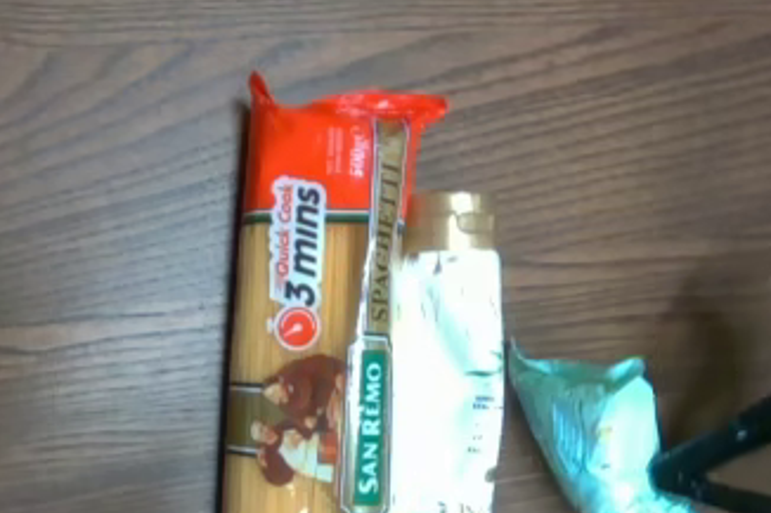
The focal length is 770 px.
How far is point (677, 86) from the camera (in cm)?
42.7
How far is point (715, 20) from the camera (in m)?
0.433
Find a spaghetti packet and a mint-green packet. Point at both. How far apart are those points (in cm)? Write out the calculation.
Spaghetti packet: pixel (334, 145), depth: about 33.3 cm
Mint-green packet: pixel (587, 403), depth: about 36.6 cm
Difference in the image plane: about 16.8 cm
Depth difference = 36.6 - 33.3 = 3.3 cm
Straight-line distance = sqrt(difference in the image plane^2 + depth difference^2) = sqrt(16.8^2 + 3.3^2) = 17.1 cm
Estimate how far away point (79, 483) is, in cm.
34.9
